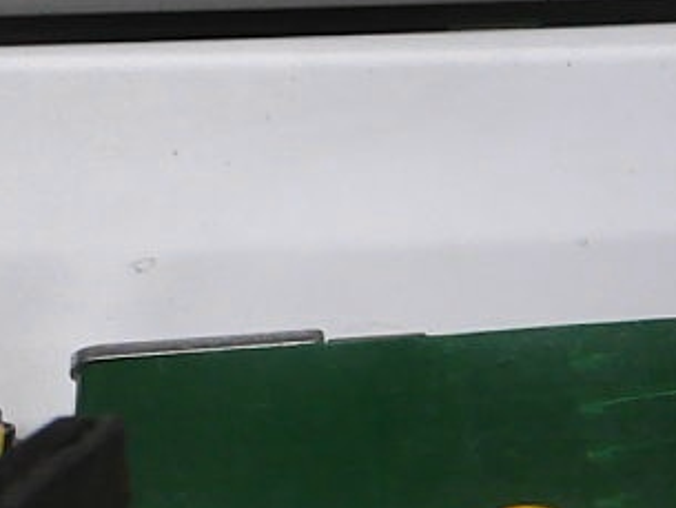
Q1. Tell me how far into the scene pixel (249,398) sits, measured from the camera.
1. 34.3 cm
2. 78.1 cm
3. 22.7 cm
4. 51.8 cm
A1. 1

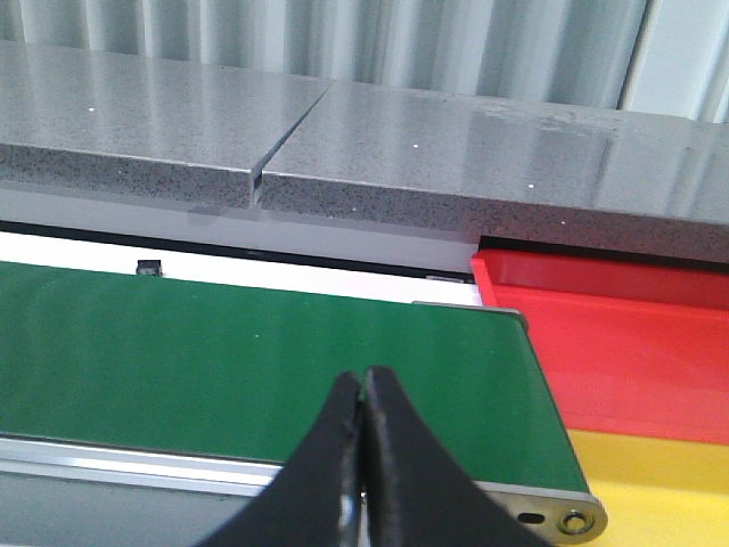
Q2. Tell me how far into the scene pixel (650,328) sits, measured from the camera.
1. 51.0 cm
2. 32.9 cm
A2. 1

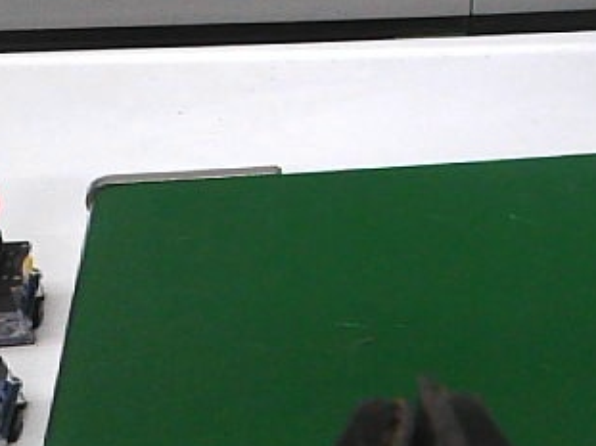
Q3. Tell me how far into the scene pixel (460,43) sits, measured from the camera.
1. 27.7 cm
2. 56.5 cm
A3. 2

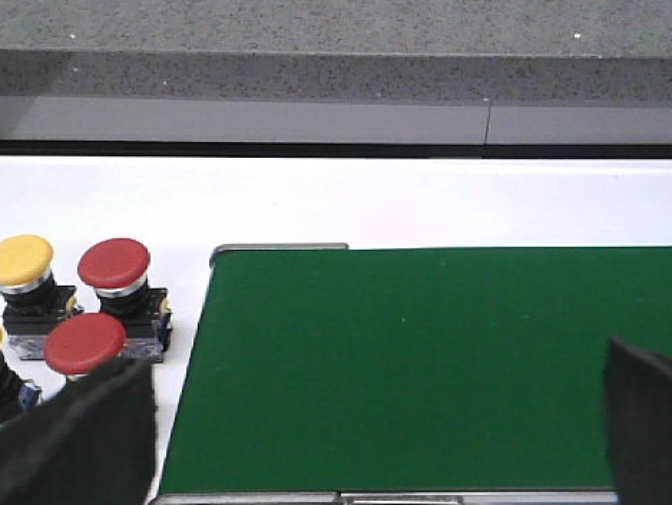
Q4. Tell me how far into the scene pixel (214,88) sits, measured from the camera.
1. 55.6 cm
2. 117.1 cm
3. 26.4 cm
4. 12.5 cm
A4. 1

